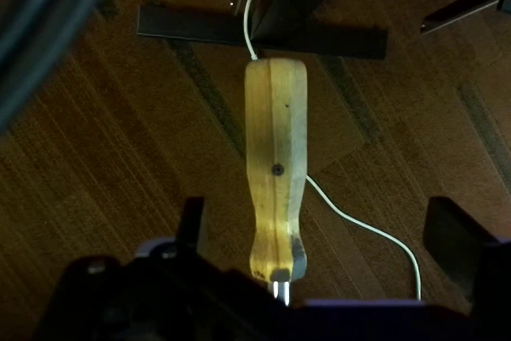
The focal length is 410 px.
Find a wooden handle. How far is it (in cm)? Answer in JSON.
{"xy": [275, 153], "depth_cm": 22.5}
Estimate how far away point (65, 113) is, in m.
1.040
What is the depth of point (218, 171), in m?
1.095
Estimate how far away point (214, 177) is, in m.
1.095
